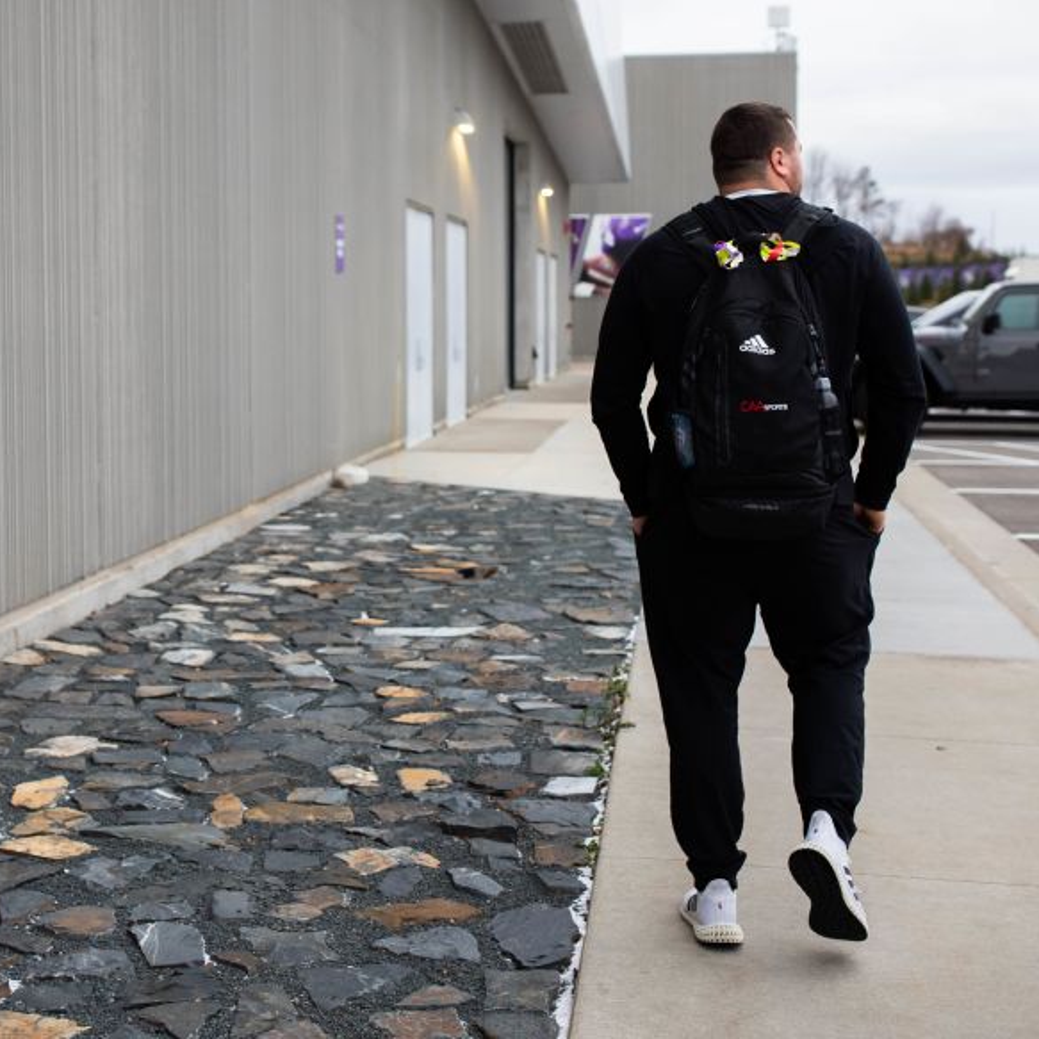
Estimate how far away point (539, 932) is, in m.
3.719
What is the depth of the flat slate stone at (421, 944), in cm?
365.0
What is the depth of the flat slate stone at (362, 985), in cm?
344.5
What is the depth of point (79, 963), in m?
3.525
